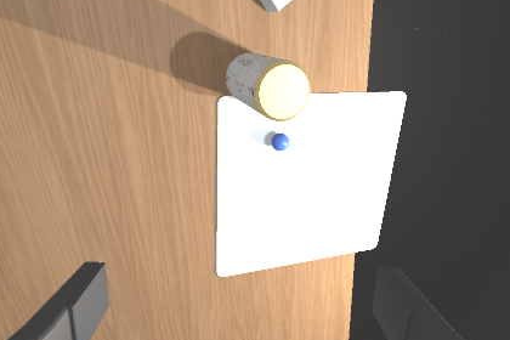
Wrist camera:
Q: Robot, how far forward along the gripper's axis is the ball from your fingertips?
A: 40.3 centimeters
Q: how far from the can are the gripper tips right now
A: 28.8 centimeters
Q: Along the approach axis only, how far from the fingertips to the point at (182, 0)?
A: 36.9 centimeters
